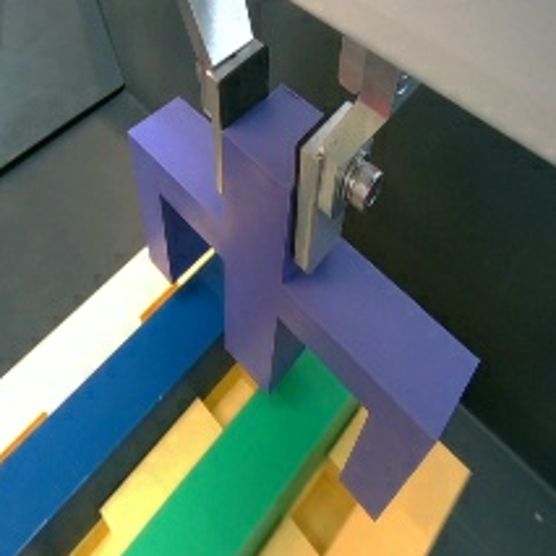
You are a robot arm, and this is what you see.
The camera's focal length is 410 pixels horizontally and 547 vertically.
**Tell me how far it is between the point at 14,332 and the point at 343,264.
a: 123 mm
b: 79 mm
c: 298 mm
d: 191 mm**
c

**Tell me how far it is between the point at 455,283 and the point at 259,502.
a: 788 mm
b: 170 mm
c: 366 mm**
b

**Tell me how far it is between the point at 280,478 and the point at 429,181.
a: 100 mm
b: 168 mm**
b

**Depth reading at the point at 150,144?
a: 113 mm
b: 71 mm
c: 45 mm
d: 178 mm**
d

